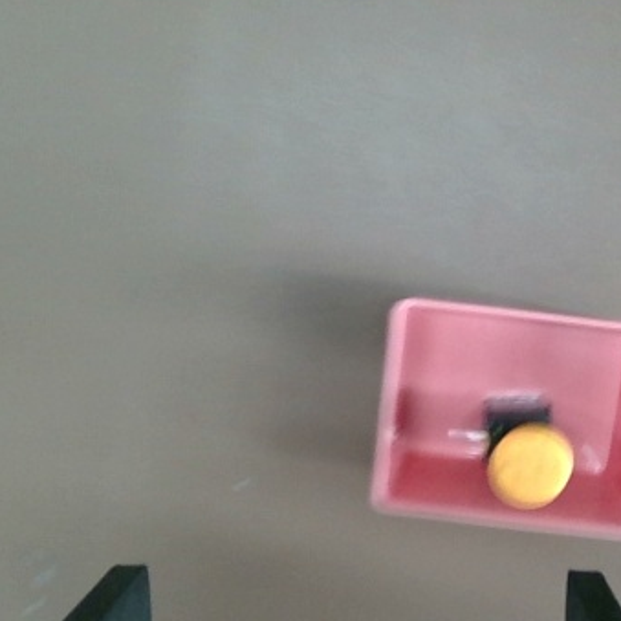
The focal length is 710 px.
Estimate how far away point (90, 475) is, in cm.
43.7
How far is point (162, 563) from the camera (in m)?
0.45
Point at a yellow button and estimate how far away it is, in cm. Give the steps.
Position in the image: (530, 464)
Edges: (499, 497), (563, 434)
Apparent size = √((563 − 499)² + (497 − 434)²) = 90 px
True size ≈ 4.3 cm
Depth = focal length × true size ÷ apparent size = 710 × 4.3 ÷ 90 = 33.9 cm
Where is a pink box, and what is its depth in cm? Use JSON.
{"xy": [609, 374], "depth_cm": 42.1}
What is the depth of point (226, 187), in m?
0.41
